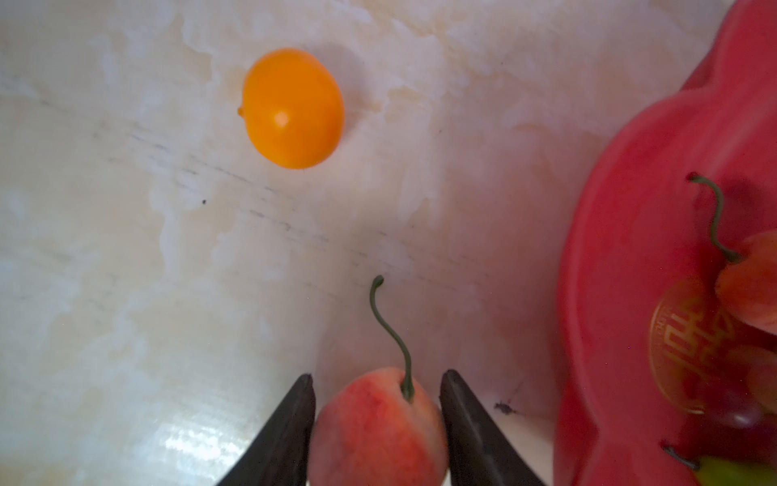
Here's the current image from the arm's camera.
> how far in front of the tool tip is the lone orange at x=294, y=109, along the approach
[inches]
~0.9 in
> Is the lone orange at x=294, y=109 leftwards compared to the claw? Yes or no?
Yes
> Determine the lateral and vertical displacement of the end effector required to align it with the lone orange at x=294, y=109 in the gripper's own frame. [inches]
Left by 0.9 in, up by 3.2 in
